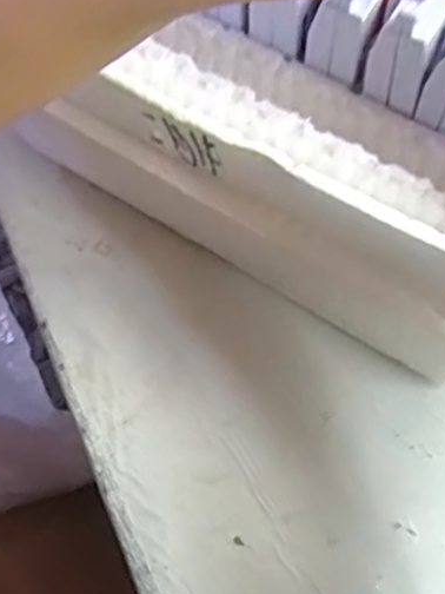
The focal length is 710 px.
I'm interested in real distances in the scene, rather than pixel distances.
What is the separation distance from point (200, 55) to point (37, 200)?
0.344 feet

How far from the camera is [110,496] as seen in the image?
0.29 metres

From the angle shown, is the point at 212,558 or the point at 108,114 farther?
the point at 108,114

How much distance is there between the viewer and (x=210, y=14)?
12.75 inches

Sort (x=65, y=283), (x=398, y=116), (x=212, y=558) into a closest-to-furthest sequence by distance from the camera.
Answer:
(x=212, y=558), (x=398, y=116), (x=65, y=283)

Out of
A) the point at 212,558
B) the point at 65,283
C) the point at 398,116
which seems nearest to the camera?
the point at 212,558

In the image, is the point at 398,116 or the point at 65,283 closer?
the point at 398,116

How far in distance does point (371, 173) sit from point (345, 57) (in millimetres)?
50

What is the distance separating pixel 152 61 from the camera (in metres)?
0.32

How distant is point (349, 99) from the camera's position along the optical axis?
12.29 inches

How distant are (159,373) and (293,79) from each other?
0.461 feet

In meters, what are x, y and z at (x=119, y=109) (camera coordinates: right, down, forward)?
(-0.042, -0.077, 0.305)

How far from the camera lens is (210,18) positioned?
32.5 centimetres

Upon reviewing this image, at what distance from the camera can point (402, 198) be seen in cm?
29.1

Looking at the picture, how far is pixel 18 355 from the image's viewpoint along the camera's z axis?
0.54 meters

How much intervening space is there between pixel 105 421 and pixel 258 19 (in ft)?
0.60

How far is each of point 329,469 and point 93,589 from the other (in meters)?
0.78

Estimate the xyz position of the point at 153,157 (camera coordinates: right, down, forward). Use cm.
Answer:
(-2.9, -5.9, 31.4)

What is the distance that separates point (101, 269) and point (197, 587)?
151 mm

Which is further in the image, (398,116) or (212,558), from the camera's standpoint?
(398,116)

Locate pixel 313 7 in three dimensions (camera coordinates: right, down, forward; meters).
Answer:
(0.037, -0.115, 0.293)

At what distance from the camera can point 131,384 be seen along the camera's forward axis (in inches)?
12.25

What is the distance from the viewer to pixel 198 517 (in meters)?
0.28
